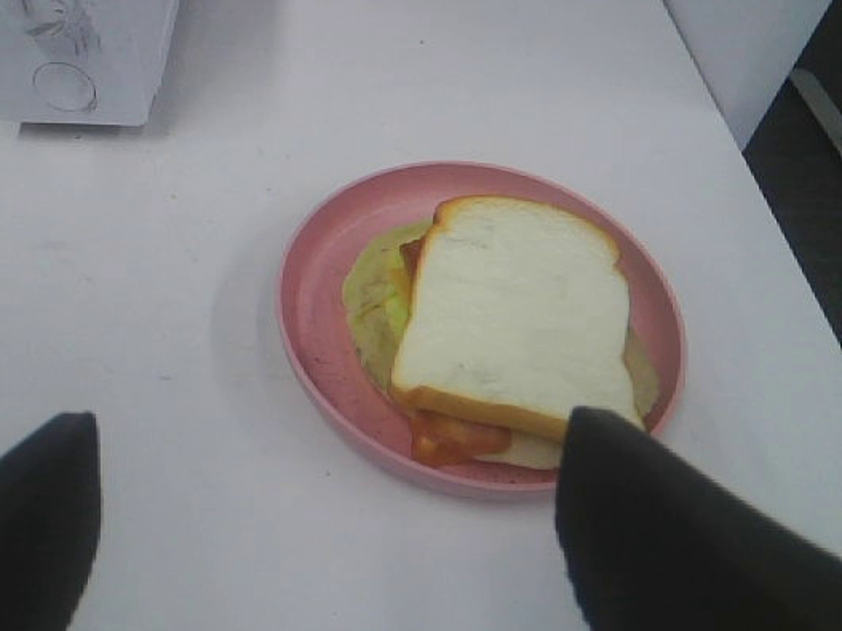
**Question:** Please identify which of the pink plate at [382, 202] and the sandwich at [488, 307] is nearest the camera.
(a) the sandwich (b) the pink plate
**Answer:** a

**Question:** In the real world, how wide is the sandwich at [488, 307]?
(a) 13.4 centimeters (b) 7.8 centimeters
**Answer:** a

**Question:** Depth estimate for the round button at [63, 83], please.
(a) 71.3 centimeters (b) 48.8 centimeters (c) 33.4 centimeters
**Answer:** b

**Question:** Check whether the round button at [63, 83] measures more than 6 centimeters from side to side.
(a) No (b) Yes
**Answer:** a

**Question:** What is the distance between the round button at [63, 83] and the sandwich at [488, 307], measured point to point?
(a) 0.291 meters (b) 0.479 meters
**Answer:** a

